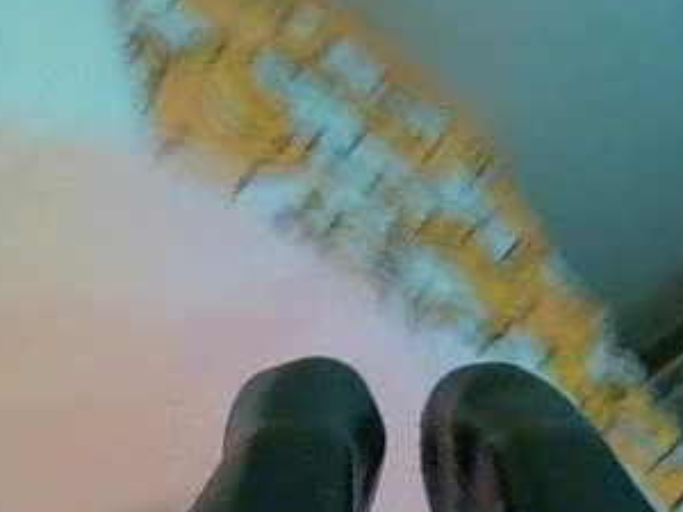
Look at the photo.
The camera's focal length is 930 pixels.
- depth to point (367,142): 0.89 metres
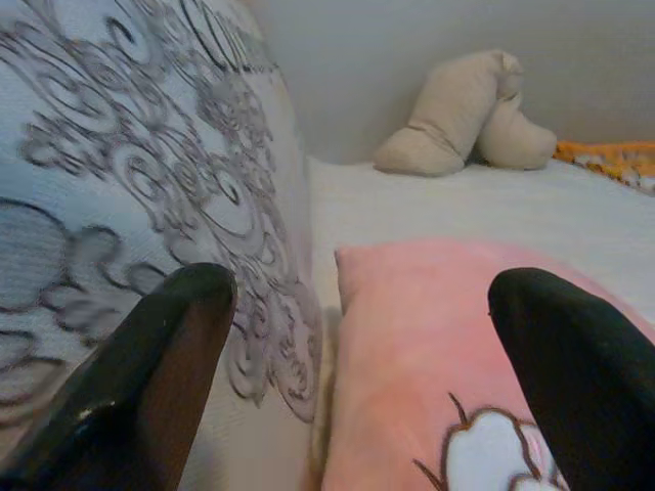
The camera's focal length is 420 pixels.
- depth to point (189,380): 0.08 metres
